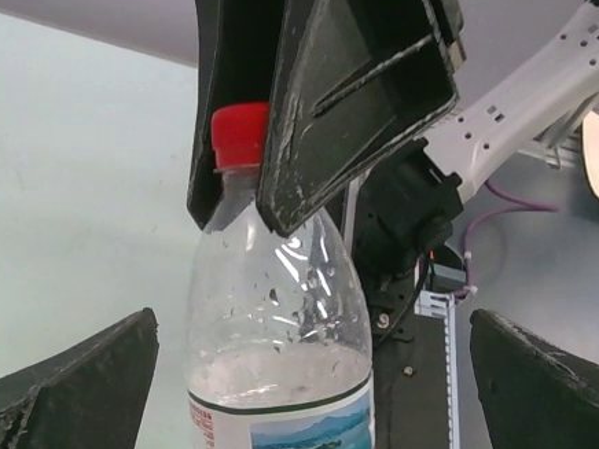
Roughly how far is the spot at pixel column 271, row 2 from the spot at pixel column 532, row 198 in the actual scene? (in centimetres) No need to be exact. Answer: 62 centimetres
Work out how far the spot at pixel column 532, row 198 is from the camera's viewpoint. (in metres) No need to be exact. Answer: 0.72 metres from the camera.
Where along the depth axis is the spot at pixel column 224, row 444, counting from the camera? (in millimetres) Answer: Somewhere near 152 millimetres.
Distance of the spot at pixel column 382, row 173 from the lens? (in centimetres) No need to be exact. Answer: It's about 49 centimetres away.
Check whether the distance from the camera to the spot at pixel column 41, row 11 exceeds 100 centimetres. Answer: no
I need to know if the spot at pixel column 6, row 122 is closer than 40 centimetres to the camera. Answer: no
